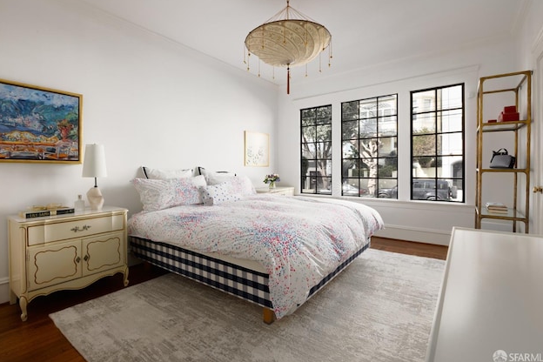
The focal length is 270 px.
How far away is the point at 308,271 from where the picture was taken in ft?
6.22

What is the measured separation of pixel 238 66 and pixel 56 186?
316 cm

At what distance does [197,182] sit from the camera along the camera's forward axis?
3522mm

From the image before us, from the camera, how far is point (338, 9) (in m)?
2.92

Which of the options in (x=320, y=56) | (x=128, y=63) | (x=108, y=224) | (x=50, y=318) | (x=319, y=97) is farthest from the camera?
(x=319, y=97)

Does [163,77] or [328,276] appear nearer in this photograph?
[328,276]

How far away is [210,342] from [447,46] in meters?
4.62

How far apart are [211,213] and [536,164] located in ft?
10.2

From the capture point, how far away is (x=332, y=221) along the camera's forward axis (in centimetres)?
252

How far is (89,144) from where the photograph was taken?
106 inches

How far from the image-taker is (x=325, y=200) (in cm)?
346

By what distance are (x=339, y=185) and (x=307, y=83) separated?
2108mm

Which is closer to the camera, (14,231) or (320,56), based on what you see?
(14,231)

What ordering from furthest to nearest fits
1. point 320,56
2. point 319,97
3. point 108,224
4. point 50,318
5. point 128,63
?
point 319,97 > point 320,56 > point 128,63 > point 108,224 > point 50,318

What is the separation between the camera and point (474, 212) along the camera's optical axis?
12.4 ft

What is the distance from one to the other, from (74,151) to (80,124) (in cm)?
29

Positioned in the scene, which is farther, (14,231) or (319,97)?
(319,97)

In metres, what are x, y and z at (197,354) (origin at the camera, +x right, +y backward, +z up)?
(-0.45, -1.69, -1.07)

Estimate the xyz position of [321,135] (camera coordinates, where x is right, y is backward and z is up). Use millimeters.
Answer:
(992, -5384, 905)

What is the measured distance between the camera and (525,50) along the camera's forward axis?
2.94 meters

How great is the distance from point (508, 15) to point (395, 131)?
6.23 feet

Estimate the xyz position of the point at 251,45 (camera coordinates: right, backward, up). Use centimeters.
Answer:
(-19, -265, 132)

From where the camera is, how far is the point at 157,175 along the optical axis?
3.39 metres
